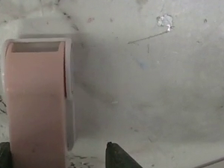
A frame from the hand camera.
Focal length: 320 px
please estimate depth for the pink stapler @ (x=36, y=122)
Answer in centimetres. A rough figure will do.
Approximately 12cm.
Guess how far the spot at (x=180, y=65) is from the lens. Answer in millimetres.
Close to 151mm.
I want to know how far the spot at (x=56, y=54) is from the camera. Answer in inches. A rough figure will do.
It's roughly 5in from the lens.
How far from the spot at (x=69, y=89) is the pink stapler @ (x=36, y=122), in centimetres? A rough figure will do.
That's roughly 2cm.
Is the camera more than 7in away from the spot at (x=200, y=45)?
no
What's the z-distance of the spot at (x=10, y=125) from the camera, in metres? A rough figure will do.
I'd say 0.12m.
